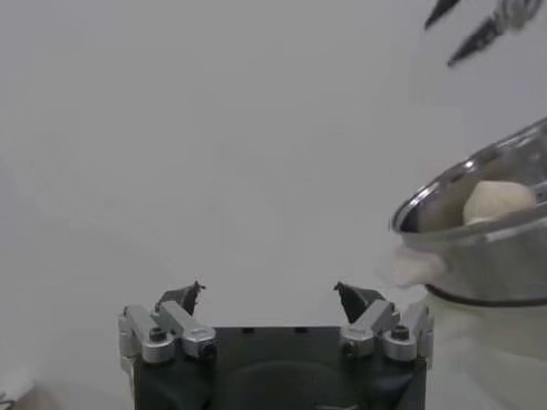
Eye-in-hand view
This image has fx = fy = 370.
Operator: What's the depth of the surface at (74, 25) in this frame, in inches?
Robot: 23.5
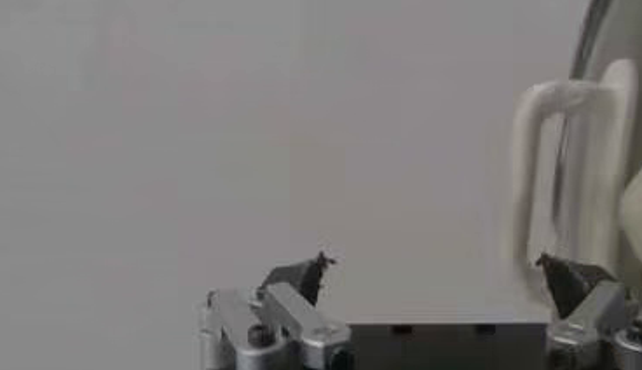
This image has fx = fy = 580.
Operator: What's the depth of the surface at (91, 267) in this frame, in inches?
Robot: 21.6
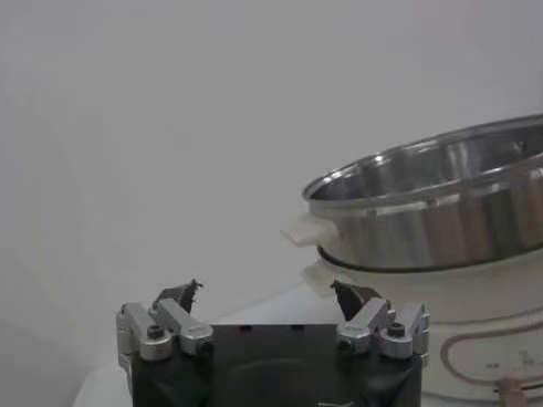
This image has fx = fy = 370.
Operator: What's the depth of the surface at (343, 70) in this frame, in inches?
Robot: 27.2
